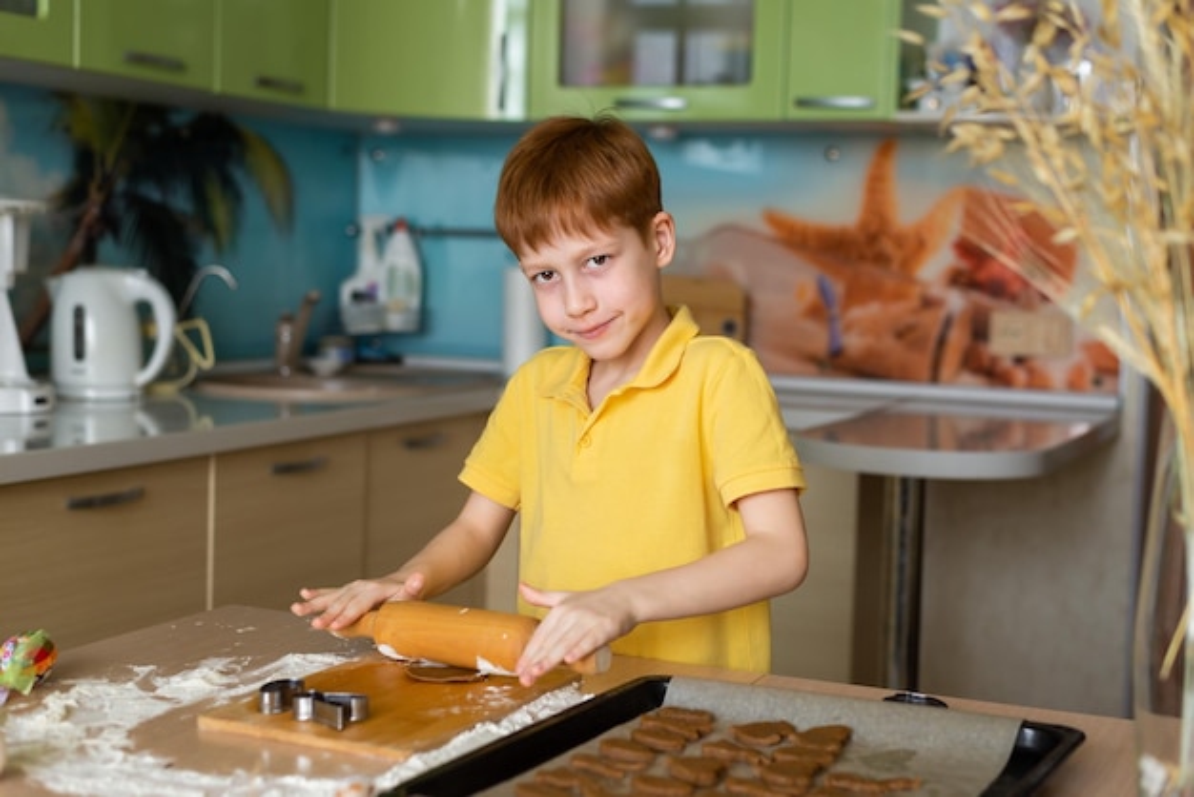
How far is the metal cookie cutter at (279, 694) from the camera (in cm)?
112.1
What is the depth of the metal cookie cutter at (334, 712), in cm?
110.3
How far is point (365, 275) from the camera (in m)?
3.70
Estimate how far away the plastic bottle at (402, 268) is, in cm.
372.3
